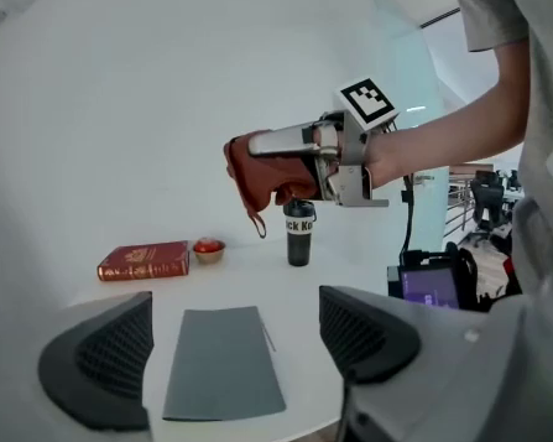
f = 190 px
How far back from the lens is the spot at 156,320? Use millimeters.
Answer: Roughly 337 mm.
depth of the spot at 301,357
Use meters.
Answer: Roughly 0.30 m from the viewpoint.
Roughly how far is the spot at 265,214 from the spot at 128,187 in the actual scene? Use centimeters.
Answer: approx 54 cm
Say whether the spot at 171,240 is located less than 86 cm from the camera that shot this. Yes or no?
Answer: yes
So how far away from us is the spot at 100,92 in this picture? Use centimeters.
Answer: I'd estimate 39 cm.
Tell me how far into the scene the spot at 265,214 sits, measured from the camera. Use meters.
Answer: About 0.75 m.
